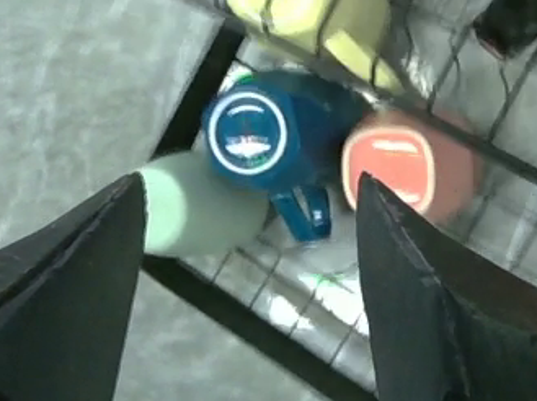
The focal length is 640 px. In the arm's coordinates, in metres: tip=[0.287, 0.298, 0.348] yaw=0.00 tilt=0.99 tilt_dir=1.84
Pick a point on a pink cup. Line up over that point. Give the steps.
Pink cup: pixel (430, 170)
Going straight down, the gripper lands at: (410, 173)
Gap right in the image ≈ 0.010 m
Gap up in the image ≈ 0.002 m
Image right, in the arm's axes = (cos(yaw), sin(yaw)) = (cos(0.00), sin(0.00)) = (1.000, 0.000)
Image up, in the arm's axes = (-sin(yaw), cos(yaw)) = (0.000, 1.000)
Move = gap right × image right + gap up × image up = 0.010 × (1.000, 0.000) + 0.002 × (0.000, 1.000) = (0.010, 0.002) m
Target = tip + move = (0.287, 0.298) + (0.010, 0.002) = (0.297, 0.300) m
Length of the move = √(0.010² + 0.002²) = 0.010 m
Lined up already (within 0.02 m)? 0.010 < 0.02, so yes
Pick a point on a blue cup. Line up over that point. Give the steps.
Blue cup: pixel (278, 129)
Going straight down, the gripper lands at: (410, 173)
Gap right in the image ≈ -0.071 m
Gap up in the image ≈ 0.024 m
Image right, in the arm's axes = (cos(yaw), sin(yaw)) = (cos(0.00), sin(0.00)) = (1.000, 0.000)
Image up, in the arm's axes = (-sin(yaw), cos(yaw)) = (0.000, 1.000)
Move = gap right × image right + gap up × image up = -0.071 × (1.000, 0.000) + 0.024 × (0.000, 1.000) = (-0.071, 0.024) m
Target = tip + move = (0.287, 0.298) + (-0.071, 0.024) = (0.216, 0.322) m
Length of the move = √((-0.071)² + 0.024²) = 0.075 m
Lined up already (within 0.02 m)? 0.075 ≥ 0.02, so no
